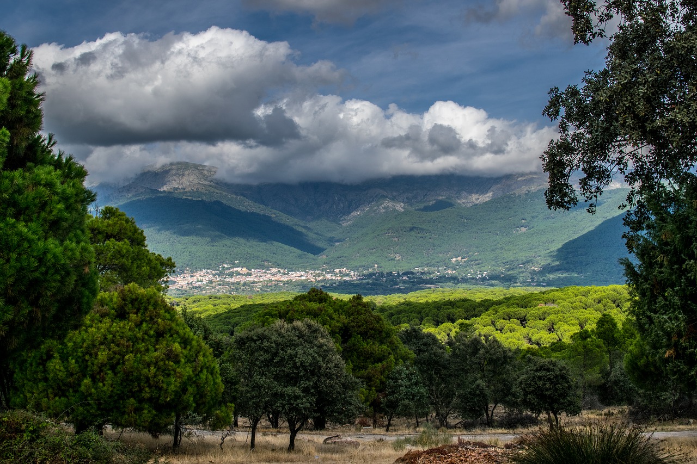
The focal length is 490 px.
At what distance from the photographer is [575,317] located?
7212cm

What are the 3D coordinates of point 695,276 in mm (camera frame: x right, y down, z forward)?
(5864, 746, 8273)

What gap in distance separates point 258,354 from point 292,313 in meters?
15.2

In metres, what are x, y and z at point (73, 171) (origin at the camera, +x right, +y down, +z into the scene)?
(-5.07, -1.12, 9.00)

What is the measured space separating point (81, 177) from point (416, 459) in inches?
342

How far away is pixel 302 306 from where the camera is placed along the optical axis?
115ft

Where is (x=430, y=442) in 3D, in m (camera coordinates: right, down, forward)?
(2.55, 6.57, 15.23)

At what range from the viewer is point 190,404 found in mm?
14984

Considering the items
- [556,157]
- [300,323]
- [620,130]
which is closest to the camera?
[620,130]

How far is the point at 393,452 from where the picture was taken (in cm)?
1517

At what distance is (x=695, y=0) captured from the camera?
9188mm

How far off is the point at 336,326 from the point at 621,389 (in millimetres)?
23596

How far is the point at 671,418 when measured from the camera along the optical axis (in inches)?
1099

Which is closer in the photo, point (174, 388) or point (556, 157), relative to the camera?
point (556, 157)

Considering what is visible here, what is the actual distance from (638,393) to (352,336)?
1963cm

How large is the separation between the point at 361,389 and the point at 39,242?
26.3 metres

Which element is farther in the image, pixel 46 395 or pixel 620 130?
pixel 46 395

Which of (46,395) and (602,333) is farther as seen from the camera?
(602,333)

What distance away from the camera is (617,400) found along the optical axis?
40.8m

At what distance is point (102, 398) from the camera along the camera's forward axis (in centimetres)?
1401

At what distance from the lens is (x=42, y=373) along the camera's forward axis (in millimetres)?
14312

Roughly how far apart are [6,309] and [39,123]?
339 centimetres

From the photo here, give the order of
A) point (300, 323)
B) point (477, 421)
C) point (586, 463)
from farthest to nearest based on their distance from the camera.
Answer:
point (477, 421), point (300, 323), point (586, 463)
